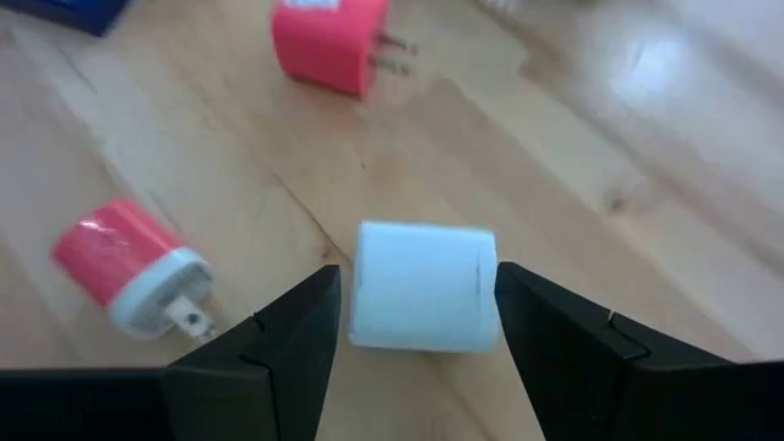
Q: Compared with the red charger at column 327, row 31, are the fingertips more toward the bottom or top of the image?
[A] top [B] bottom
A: B
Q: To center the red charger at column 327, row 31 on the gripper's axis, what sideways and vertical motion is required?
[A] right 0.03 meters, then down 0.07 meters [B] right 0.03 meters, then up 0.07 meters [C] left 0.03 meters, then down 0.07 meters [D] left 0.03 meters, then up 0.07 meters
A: D
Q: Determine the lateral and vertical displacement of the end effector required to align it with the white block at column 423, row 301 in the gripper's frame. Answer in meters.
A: Left 0.00 meters, then down 0.01 meters.
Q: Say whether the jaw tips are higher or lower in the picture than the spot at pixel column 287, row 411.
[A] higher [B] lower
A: A
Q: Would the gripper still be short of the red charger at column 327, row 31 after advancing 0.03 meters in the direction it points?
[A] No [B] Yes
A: B
